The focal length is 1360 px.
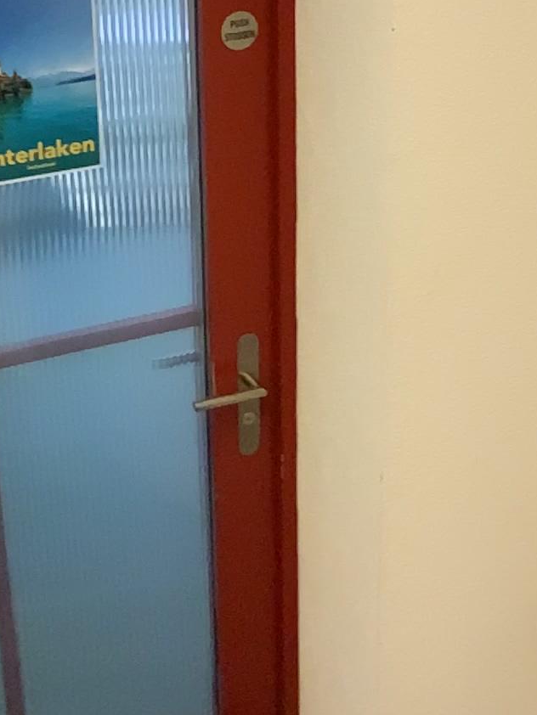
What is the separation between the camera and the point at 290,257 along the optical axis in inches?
84.9

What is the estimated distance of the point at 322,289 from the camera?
198 centimetres

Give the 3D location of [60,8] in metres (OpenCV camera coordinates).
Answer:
(-0.29, -0.49, 1.85)

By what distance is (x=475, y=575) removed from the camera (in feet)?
7.35

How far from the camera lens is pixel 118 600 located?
95.5 inches

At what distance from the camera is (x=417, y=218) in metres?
1.88

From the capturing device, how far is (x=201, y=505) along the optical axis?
7.89 feet

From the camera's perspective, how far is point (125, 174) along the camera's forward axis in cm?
204

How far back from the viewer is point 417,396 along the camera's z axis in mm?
2024

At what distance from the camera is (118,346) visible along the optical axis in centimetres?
220
